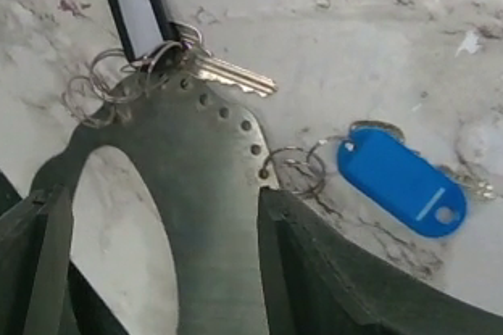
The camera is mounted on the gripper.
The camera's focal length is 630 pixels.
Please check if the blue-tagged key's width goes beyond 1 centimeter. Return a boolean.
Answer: true
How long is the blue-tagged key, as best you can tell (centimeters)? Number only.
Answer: 4.8
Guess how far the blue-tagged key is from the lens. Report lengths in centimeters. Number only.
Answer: 22.3
